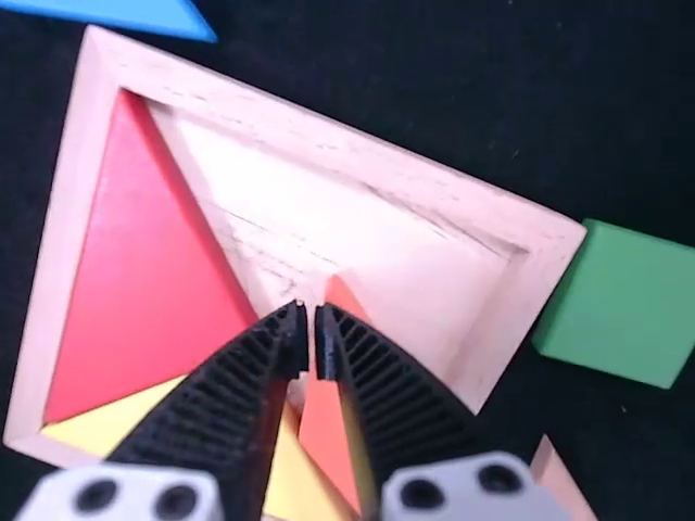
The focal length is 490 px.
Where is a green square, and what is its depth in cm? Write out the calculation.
Position in the image: (623, 304)
Edge pixels: (603, 371), (643, 233)
Apparent size = sqrt((643 - 603)^2 + (371 - 233)^2) = 144 px
Real size: about 3.7 cm
Depth = focal length * real size / apparent size = 490 * 3.7 / 144 = 12.6 cm
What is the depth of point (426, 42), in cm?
11.7
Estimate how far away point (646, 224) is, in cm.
12.7
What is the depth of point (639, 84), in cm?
11.7
